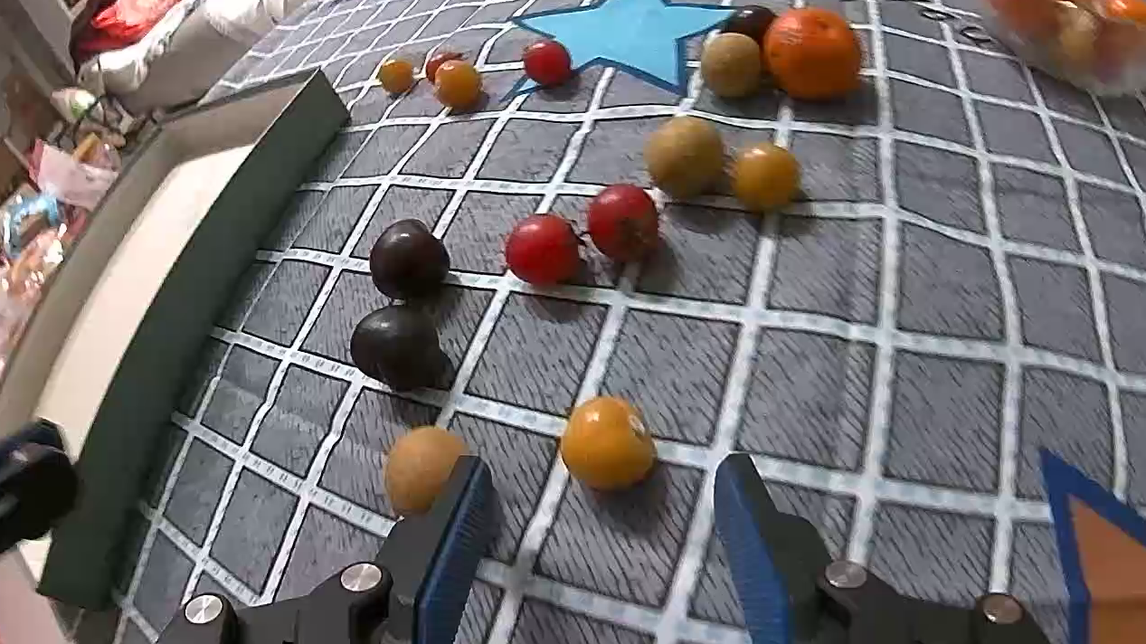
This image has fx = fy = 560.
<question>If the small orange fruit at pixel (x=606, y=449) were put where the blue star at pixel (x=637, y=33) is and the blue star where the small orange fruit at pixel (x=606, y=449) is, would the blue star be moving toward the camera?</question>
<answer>yes</answer>
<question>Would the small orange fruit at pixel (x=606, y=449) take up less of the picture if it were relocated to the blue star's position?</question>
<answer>yes</answer>
